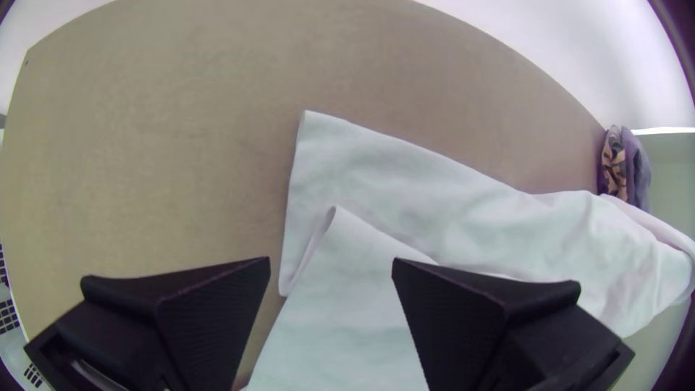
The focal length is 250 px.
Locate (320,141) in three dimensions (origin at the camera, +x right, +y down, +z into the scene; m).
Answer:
(-0.006, -0.036, 0.150)

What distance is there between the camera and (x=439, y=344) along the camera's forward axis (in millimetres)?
64

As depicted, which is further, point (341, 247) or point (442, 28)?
point (442, 28)

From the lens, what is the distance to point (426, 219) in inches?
6.25

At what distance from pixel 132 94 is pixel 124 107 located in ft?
0.036

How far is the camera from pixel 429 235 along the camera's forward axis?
0.160 m

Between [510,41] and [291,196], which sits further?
[510,41]

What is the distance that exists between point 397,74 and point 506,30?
0.204 metres

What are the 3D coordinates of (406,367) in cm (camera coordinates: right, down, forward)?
(6.0, 13.1, 15.7)

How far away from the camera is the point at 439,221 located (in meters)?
0.160

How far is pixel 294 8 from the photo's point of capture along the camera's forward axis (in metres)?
0.144

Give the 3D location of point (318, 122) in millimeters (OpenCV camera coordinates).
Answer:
(-7, -48, 149)

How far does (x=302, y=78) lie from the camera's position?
149 millimetres

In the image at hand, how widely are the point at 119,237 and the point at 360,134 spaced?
0.597 ft

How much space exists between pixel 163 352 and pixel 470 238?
0.189 meters

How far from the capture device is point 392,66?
16.1cm

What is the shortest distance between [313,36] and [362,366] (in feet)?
0.782

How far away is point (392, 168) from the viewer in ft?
0.516

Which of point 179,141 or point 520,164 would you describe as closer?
point 179,141

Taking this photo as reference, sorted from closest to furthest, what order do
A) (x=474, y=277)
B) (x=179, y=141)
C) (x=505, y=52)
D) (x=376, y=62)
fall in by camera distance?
1. (x=474, y=277)
2. (x=179, y=141)
3. (x=376, y=62)
4. (x=505, y=52)

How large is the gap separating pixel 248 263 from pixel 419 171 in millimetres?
123

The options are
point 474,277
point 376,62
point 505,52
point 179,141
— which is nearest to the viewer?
point 474,277

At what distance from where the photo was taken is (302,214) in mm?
149
